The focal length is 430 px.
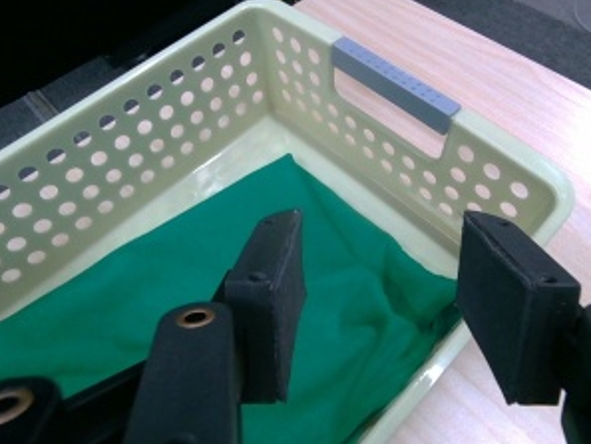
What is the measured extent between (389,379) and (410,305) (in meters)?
0.04

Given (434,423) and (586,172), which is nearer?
(434,423)

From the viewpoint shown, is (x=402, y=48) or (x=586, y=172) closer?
(x=586, y=172)

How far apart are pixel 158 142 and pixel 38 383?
22.4 centimetres

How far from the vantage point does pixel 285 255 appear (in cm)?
8.4

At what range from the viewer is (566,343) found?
0.218ft

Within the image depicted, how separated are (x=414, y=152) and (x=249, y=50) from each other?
12.3cm

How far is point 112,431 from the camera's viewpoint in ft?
0.21

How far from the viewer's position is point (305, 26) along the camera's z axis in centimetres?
23.8

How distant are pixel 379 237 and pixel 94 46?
1.18 m

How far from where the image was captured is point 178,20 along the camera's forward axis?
130.8cm

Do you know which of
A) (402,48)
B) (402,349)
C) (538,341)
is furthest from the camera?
(402,48)

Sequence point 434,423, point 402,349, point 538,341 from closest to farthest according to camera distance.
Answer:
point 538,341
point 402,349
point 434,423

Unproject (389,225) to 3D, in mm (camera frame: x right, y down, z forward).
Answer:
(58, 2, 261)

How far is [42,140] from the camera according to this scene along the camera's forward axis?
0.730 ft

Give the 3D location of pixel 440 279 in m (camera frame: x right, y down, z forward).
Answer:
(0.071, 0.028, 0.206)

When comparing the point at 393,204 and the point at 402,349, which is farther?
the point at 393,204

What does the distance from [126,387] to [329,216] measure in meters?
0.20

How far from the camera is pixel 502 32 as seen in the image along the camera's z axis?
4.304 ft

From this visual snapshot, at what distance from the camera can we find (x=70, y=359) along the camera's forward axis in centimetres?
22.9

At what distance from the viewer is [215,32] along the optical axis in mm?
248

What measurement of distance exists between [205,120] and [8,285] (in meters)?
0.14

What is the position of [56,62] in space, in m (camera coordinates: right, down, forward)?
(-0.586, -0.395, 1.127)
